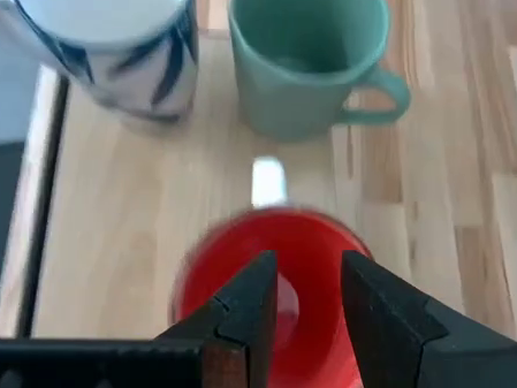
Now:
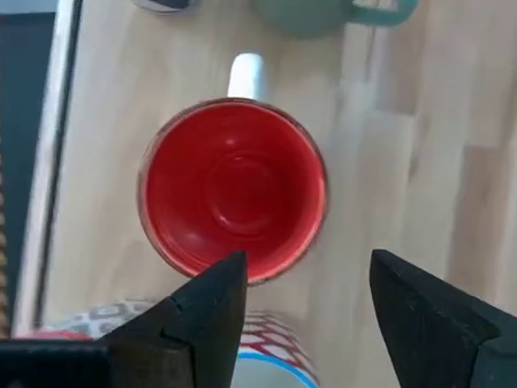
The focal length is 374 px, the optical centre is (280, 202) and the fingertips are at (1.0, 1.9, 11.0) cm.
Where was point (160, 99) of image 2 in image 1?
[151, 216]
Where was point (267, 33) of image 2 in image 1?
[258, 141]
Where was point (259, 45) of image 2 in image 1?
[251, 152]
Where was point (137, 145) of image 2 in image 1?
[128, 269]
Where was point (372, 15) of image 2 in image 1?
[360, 117]
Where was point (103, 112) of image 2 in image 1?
[86, 237]
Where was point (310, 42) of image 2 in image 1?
[299, 144]
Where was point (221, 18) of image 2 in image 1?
[212, 130]
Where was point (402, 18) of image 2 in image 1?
[394, 118]
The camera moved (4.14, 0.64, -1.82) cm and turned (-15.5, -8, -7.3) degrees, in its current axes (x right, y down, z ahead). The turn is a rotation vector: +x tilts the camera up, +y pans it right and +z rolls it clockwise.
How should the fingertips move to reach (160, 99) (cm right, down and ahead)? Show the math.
Match in image 1: (151, 216)
Lens distortion: small
Without the rotation = (151, 216) rotated by (15.5, 8, 7.3) degrees = (210, 101)
Disparity in x = 210 - 160 = 50 px
Pixels from centre = 210 - 280 = -70 px
Depth = (focal length * move right - pixels from centre * move ahead) / disparity = (374 * 4.14 - (-70) * (-1.82)) / 50 = (1548.36 - 127.4) / 50 = 1420.96 / 50 = 28.4 cm
Right of the camera = (x - centre x) * depth / focal length = (160 - 280) * 28.4 / 374 = -9.1 cm
Down from the camera = (y - centre y) * depth / focal length = (99 - 202) * 28.4 / 374 = -7.8 cm
From the fingertips = (right, down, depth) - fingertips = (-9.1, -7.8, 28.4) - (1.0, 1.9, 11.0) = (-10.1, -9.7, 17.4) cm
Between the fingers? no
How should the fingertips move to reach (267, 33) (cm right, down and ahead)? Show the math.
Match in image 1: (258, 141)
Lens distortion: small
Without the rotation = (258, 141) rotated by (15.5, 8, 7.3) degrees = (326, 30)
Disparity in x = 326 - 267 = 59 px
Pixels from centre = 326 - 280 = 46 px
Depth = (focal length * move right - pixels from centre * move ahead) / disparity = (374 * 4.14 - 46 * (-1.82)) / 59 = (1548.36 - (-83.72)) / 59 = 1632.08 / 59 = 27.7 cm
Right of the camera = (x - centre x) * depth / focal length = (267 - 280) * 27.7 / 374 = -1.0 cm
Down from the camera = (y - centre y) * depth / focal length = (33 - 202) * 27.7 / 374 = -12.5 cm
From the fingertips = (right, down, depth) - fingertips = (-1.0, -12.5, 27.7) - (1.0, 1.9, 11.0) = (-2.0, -14.4, 16.7) cm
Between the fingers? no
